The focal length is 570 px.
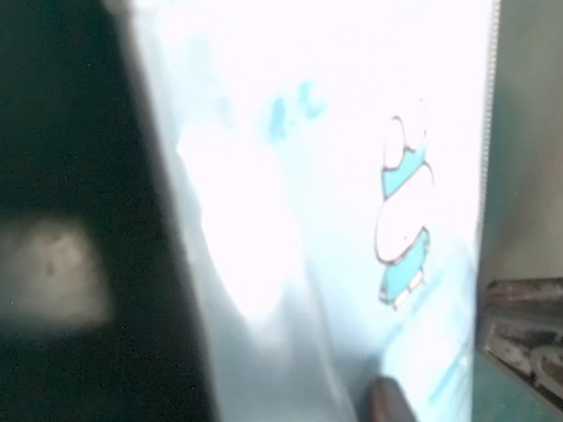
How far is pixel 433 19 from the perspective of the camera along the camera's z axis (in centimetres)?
8.5

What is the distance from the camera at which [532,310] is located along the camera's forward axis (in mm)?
136

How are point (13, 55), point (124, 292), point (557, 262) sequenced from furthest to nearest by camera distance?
point (557, 262) → point (124, 292) → point (13, 55)

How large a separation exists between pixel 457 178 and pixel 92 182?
6.7 centimetres

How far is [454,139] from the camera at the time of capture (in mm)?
100

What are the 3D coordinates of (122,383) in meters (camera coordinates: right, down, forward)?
(-0.022, 0.021, 0.085)

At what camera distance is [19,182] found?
64 millimetres

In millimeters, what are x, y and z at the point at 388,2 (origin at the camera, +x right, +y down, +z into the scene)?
(15, -28, 77)

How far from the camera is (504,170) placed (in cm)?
13.0

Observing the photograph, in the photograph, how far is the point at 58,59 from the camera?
6.0 cm

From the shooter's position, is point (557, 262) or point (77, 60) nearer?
point (77, 60)

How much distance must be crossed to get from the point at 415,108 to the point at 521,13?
4.2cm

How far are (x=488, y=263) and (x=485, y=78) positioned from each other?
53 mm

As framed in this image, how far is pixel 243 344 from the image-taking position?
7.9 centimetres

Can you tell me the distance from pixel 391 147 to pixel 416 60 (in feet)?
0.044

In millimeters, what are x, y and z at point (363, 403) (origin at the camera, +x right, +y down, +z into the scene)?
(14, 30, 103)

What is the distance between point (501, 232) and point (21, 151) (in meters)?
0.114

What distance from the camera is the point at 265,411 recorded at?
0.278 ft

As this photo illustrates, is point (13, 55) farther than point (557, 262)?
No

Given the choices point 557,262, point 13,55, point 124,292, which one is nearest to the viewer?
point 13,55

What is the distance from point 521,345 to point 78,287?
0.110 meters

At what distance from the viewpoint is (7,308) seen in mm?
69
